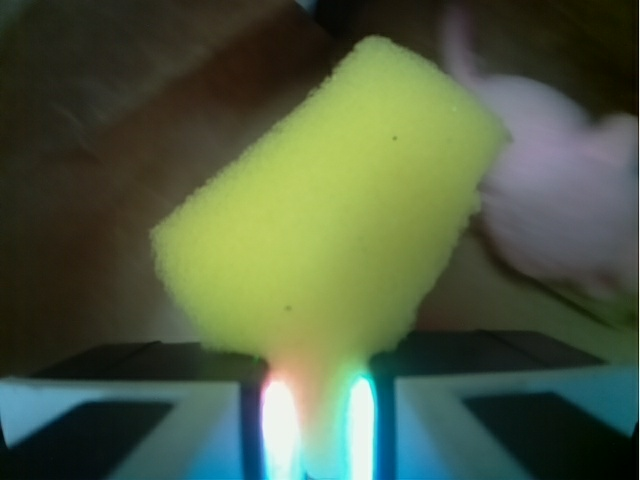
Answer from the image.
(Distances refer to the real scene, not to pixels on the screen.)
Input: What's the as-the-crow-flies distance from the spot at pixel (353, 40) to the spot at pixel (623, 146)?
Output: 8.2 cm
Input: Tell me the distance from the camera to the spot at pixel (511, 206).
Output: 8.2 cm
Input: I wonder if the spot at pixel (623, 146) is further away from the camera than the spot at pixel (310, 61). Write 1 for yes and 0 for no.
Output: 0
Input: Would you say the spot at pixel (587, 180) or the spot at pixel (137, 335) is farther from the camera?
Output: the spot at pixel (137, 335)
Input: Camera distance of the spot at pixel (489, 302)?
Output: 11.0 cm
